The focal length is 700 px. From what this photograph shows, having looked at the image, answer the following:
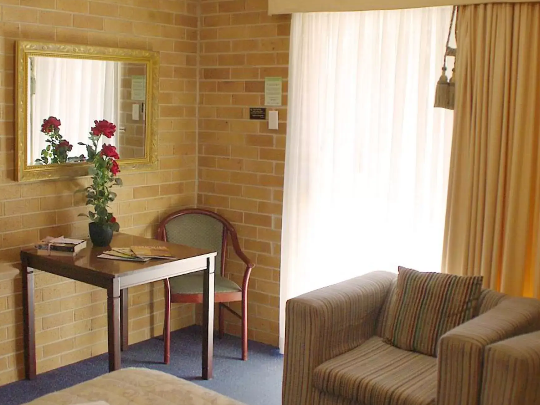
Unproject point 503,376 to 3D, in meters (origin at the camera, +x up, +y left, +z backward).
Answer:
(-0.64, -0.86, -2.62)

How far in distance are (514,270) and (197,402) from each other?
200cm

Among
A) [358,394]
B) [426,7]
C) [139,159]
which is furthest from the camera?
[139,159]

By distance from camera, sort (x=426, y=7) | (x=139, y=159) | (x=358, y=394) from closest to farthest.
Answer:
(x=358, y=394) → (x=426, y=7) → (x=139, y=159)

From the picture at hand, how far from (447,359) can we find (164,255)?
165 centimetres

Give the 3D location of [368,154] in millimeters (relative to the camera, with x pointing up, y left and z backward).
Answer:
(287, -585, -4201)

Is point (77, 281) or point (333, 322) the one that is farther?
point (77, 281)

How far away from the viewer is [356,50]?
4.18 meters

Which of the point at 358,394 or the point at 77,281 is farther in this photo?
the point at 77,281

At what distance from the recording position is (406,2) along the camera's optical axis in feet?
12.6

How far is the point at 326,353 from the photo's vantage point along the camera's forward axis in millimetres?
3255

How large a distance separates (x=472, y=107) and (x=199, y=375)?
219 cm

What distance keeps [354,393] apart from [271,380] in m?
1.19

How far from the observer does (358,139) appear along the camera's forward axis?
4.23m

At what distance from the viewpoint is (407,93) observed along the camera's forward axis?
401 centimetres

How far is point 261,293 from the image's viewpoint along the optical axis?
4787 mm

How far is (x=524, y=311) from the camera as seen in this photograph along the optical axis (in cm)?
314

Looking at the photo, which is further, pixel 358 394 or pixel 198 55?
pixel 198 55

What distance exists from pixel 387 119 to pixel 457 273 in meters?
0.96

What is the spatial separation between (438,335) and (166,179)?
7.38 ft

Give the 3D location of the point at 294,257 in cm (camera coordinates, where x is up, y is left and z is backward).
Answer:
(-36, -16, -457)

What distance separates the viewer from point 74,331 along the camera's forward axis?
433 cm

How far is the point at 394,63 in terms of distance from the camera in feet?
13.3
